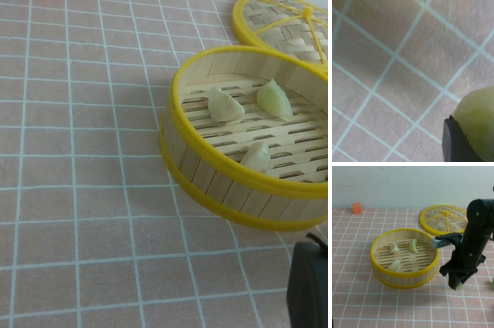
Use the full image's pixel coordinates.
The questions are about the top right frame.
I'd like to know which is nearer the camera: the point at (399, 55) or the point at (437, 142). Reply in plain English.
Of the point at (437, 142) and the point at (399, 55), the one nearer the lens is the point at (399, 55).
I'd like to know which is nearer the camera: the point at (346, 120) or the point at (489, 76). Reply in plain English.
Of the point at (489, 76) and the point at (346, 120), the one nearer the lens is the point at (489, 76).
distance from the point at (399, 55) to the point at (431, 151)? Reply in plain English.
A string stretched from the point at (399, 55) to the point at (431, 151) would measure 10.1 centimeters.
